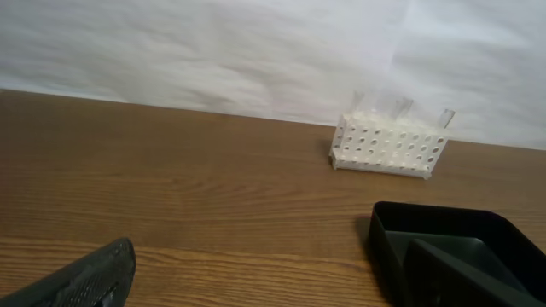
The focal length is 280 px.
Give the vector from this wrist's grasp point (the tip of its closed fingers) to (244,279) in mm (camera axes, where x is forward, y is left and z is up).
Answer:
(185, 24, -92)

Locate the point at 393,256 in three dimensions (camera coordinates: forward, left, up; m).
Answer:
(0.287, -0.132, -0.107)

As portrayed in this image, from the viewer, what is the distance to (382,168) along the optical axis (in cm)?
49.3

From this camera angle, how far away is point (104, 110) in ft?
1.884

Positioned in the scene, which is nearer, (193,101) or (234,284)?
(234,284)

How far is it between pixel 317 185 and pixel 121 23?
49.4 cm

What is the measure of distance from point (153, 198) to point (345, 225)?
259mm

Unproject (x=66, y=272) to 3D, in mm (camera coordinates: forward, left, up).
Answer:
(70, 51, -30)

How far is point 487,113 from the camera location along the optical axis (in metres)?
0.647

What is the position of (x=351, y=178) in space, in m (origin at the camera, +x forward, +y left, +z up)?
(0.471, -0.143, -0.042)

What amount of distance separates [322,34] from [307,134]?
0.670 ft

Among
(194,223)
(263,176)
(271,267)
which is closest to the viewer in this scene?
(271,267)

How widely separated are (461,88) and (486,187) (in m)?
0.237

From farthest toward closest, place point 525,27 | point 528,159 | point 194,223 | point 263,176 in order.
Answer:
point 528,159 > point 525,27 > point 263,176 > point 194,223

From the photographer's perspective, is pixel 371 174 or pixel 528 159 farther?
pixel 528 159

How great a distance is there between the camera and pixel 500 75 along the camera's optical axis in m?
0.599

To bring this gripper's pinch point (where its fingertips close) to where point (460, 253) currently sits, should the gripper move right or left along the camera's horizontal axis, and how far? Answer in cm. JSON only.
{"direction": "right", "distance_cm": 24.5}

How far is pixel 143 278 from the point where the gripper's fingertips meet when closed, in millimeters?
227

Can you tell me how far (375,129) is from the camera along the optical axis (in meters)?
0.456

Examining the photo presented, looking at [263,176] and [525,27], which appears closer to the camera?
[263,176]

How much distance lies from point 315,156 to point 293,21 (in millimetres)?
269

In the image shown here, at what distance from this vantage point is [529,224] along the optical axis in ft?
1.395

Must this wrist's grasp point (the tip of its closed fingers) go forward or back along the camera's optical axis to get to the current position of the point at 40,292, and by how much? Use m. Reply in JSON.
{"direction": "back", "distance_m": 0.035}

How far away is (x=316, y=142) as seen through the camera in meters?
0.569

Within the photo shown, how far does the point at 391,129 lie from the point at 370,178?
9.1cm

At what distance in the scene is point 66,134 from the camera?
47.6 centimetres

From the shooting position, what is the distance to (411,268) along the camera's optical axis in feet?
0.296
